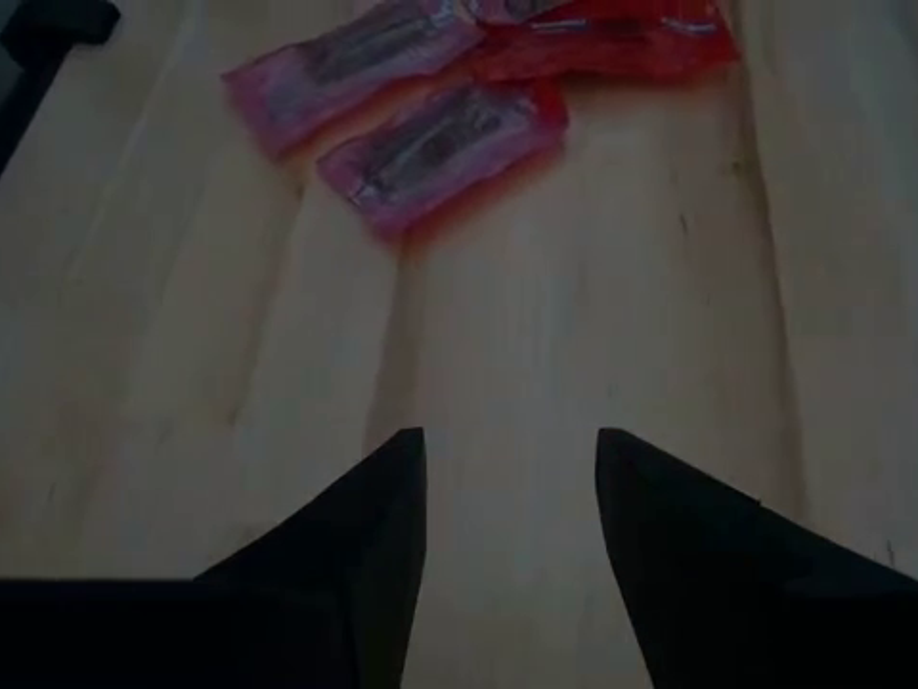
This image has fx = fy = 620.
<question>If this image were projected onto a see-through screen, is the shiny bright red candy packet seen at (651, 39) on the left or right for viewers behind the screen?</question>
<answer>left</answer>
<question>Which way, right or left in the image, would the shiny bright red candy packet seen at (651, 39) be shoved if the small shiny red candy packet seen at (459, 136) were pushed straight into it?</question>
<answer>right</answer>
